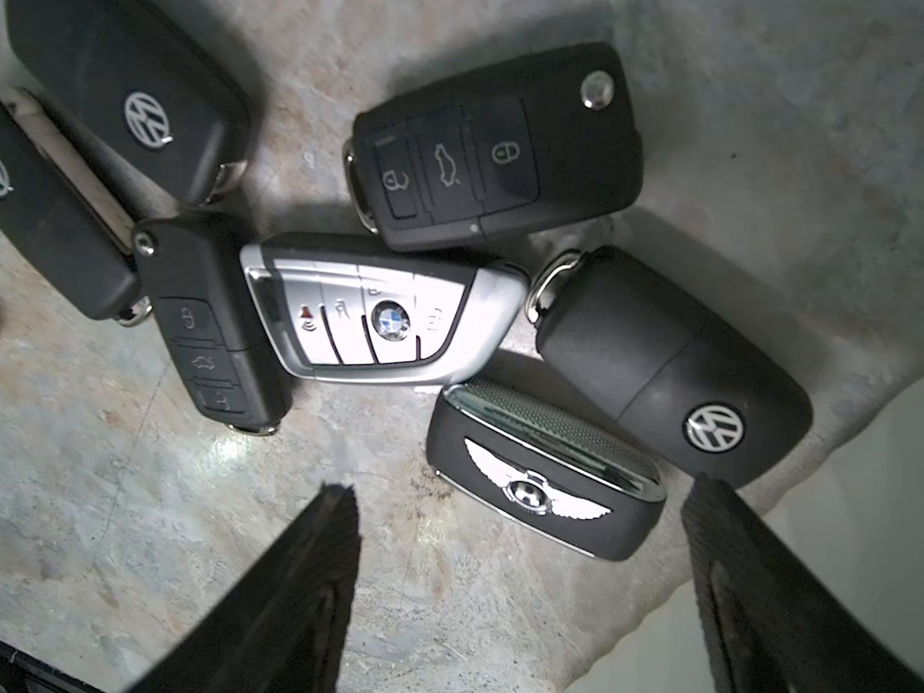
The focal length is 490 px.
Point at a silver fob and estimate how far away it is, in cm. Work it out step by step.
Location: (372, 315)
Endpoints: (255, 302), (513, 320)
Size in the image = √((513 − 255)² + (320 − 302)²) = 259 px
Physical size ≈ 7.1 cm
Distance = focal length × physical size ÷ size in the image = 490 × 7.1 ÷ 259 = 13.4 cm
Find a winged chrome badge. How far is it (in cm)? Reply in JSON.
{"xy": [525, 487], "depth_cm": 13.0}
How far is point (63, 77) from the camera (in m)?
0.121
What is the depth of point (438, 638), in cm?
17.7
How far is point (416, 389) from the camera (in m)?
0.147
